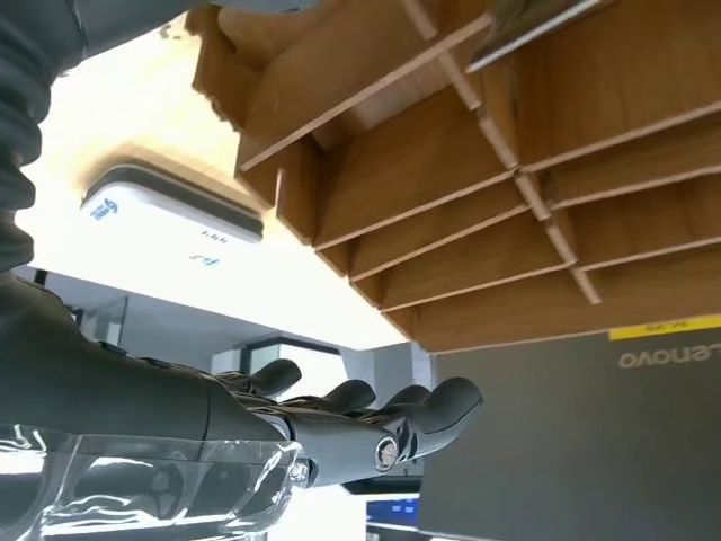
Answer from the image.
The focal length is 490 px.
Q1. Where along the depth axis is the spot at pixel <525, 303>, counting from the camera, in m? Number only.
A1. 0.234

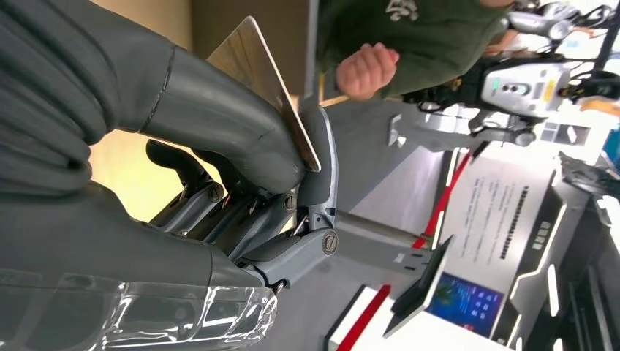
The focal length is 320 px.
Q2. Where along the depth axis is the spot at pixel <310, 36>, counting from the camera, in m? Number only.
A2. 0.232

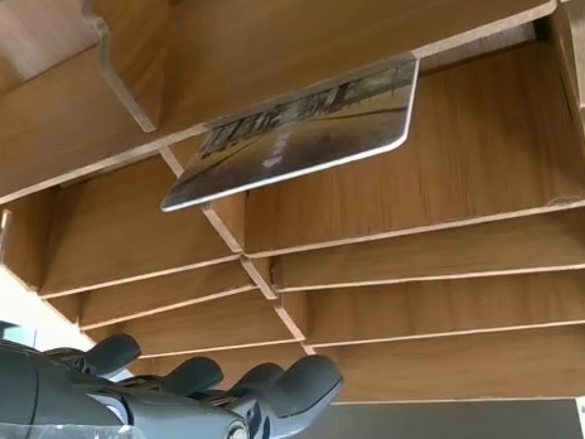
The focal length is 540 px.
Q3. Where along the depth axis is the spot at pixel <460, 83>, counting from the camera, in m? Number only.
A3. 0.178

